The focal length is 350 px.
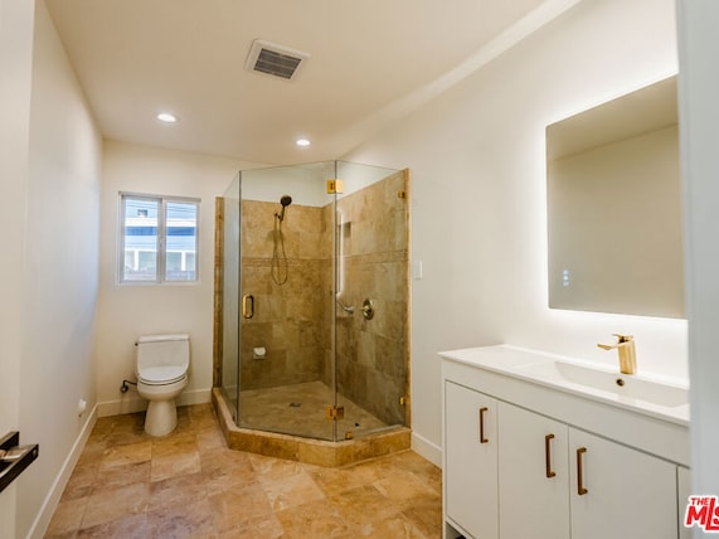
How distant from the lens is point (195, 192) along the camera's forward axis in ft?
11.8

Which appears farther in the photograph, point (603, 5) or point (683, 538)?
point (603, 5)

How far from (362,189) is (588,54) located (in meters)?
1.73

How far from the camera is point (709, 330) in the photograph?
0.39 metres

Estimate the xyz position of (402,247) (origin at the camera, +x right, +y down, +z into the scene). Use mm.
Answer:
(329, -173, 2794)

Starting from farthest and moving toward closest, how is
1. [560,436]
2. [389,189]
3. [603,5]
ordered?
[389,189]
[603,5]
[560,436]

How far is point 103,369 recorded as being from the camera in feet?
10.4

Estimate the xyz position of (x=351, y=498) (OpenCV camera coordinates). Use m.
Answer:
(-0.05, 1.33, 2.05)

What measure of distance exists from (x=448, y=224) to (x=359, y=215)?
0.89m

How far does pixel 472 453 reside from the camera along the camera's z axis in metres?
1.63

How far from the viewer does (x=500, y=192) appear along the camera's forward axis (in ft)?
6.69

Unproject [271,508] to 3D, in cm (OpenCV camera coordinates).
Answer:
(-49, 133, 194)

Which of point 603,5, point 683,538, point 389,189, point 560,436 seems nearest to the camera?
point 683,538

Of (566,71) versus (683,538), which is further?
(566,71)

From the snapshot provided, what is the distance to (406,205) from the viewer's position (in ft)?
9.11

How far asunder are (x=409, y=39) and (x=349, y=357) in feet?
7.60

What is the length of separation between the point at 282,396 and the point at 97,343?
5.77 feet

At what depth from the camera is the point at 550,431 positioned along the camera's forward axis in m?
1.32

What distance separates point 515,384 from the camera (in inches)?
57.3

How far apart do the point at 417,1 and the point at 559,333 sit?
1.71 meters

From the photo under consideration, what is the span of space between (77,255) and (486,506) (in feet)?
9.22

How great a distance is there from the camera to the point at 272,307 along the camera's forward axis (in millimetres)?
3516
